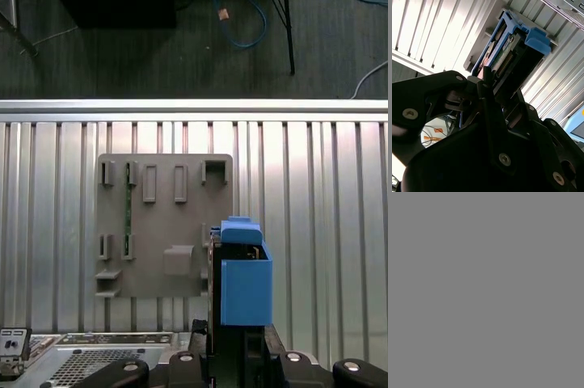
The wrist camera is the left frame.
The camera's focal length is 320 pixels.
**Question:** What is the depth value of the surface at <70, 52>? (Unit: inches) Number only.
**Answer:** 54.7

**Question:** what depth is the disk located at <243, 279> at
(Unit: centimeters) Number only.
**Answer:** 11.6

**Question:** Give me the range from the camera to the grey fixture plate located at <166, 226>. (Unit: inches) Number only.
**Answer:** 19.2

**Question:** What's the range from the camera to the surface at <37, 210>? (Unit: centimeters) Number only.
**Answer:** 50.4

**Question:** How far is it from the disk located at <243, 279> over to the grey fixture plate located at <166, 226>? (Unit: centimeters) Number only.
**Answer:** 37.7

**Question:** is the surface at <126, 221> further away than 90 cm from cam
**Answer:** No

